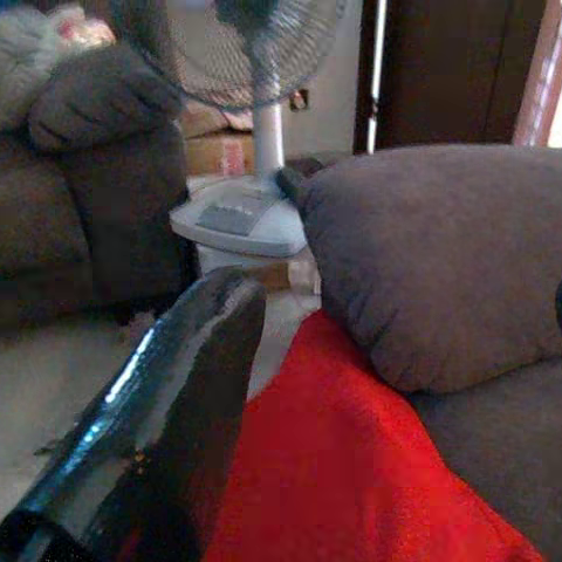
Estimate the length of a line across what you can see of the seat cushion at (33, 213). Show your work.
True size ~ 22.0 cm
Endpoints: (32, 152), (35, 270)
Size in pixels = sqrt((35 - 32)**2 + (270 - 152)**2) = 118 px
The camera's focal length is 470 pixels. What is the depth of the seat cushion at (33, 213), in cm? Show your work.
Depth = focal length * true size / size in pixels = 470 * 22.0 / 118 = 87.6 cm
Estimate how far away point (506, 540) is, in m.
0.288
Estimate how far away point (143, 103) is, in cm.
85.6
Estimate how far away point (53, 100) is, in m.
0.834
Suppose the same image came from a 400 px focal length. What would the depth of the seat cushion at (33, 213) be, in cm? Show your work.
Depth = focal length * true size / size in pixels = 400 * 22.0 / 118 = 74.6 cm
